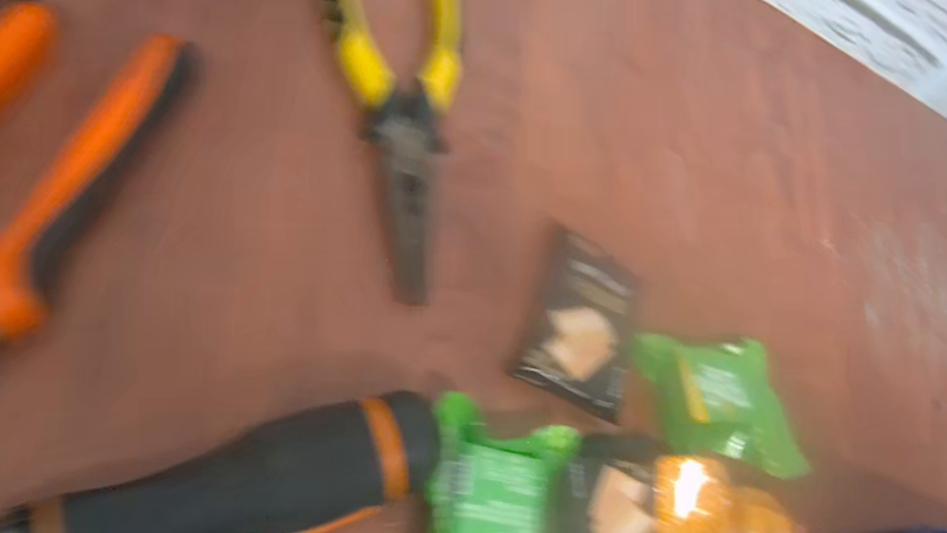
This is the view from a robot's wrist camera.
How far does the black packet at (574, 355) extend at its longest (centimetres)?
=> It comes to about 6.7 cm.
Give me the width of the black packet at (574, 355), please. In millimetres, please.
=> Approximately 44 mm.
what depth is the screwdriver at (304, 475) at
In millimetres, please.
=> 192 mm from the camera.
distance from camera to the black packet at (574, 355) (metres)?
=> Maybe 0.274 m.
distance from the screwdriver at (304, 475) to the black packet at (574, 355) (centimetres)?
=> My estimate is 12.3 cm.
